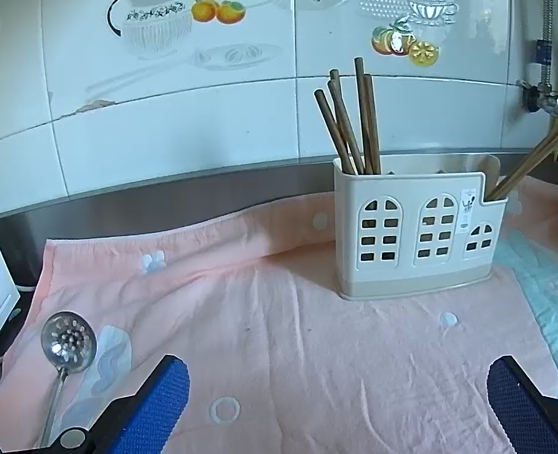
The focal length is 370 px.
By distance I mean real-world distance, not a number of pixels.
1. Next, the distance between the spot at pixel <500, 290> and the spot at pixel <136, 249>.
465 mm.
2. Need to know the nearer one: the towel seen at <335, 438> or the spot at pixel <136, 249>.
The towel seen at <335, 438>.
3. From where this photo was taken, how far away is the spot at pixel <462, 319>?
346 mm.
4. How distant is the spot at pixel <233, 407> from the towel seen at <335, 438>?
89 mm.
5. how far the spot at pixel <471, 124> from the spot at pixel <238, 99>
345 mm.
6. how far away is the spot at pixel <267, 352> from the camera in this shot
335 mm.
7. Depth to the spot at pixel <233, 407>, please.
282 mm.
